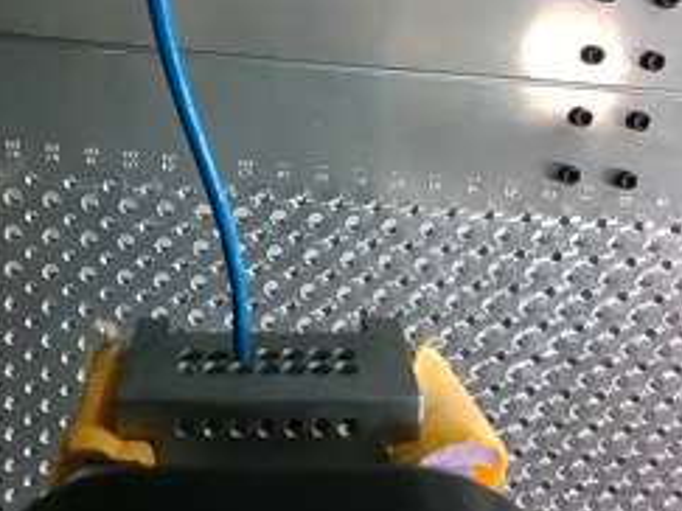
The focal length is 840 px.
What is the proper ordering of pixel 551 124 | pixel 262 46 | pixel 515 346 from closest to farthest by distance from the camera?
pixel 262 46, pixel 551 124, pixel 515 346

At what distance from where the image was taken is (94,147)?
42.5 cm

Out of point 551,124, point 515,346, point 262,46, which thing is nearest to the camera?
point 262,46

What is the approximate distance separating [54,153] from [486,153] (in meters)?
0.223

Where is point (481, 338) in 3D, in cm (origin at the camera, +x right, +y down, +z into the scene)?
(7.8, 4.6, 48.2)

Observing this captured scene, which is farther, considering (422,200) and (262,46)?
(422,200)

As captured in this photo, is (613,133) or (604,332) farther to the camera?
(604,332)

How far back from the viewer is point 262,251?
0.451 meters

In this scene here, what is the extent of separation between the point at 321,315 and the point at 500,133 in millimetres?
135

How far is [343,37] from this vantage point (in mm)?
422

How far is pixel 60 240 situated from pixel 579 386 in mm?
300

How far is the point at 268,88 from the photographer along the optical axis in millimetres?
425

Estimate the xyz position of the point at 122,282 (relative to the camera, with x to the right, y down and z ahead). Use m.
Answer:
(-0.119, 0.014, 0.449)

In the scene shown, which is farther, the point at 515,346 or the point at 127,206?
the point at 515,346

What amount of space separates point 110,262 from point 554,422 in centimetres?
26.8

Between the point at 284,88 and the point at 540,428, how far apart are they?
0.801 ft

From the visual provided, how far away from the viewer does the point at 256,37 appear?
41.7 centimetres

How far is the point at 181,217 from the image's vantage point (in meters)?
0.441

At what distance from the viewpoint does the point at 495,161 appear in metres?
0.450

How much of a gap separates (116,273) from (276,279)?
8.7 centimetres

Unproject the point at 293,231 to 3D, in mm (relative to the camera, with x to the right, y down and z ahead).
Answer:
(-25, -13, 450)

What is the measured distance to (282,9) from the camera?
0.414 metres

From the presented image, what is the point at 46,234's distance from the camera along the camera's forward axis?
0.437 meters
